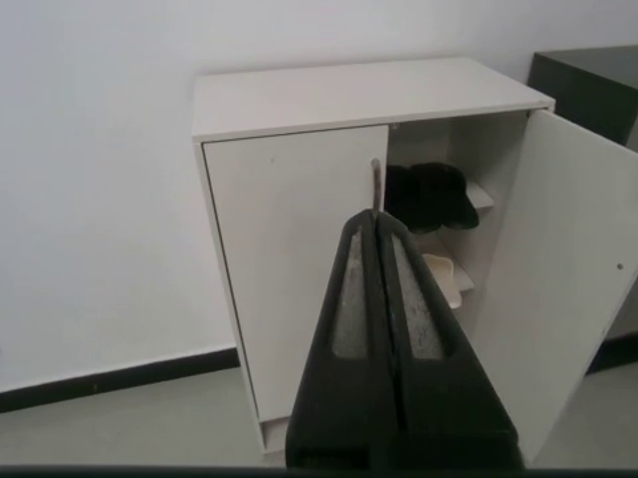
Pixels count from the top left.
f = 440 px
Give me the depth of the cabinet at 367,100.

The depth is 53.7 cm.

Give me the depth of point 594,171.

The depth is 48.9 cm.

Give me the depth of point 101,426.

The depth is 94.2 cm.

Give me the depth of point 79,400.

The depth is 99.0 cm.

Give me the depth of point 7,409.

The depth is 97.1 cm.

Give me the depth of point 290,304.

The depth is 62.1 cm.

